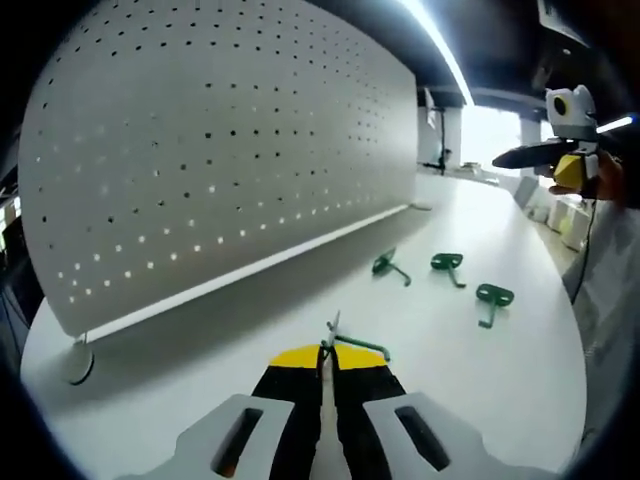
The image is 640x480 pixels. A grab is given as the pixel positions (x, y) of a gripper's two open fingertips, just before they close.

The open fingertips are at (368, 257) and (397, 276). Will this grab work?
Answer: Yes

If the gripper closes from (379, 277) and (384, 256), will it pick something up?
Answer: No

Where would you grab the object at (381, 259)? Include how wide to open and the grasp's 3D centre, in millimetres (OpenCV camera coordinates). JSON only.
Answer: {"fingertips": [[370, 257], [399, 271]], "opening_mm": 43, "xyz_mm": [70, 23, 239]}

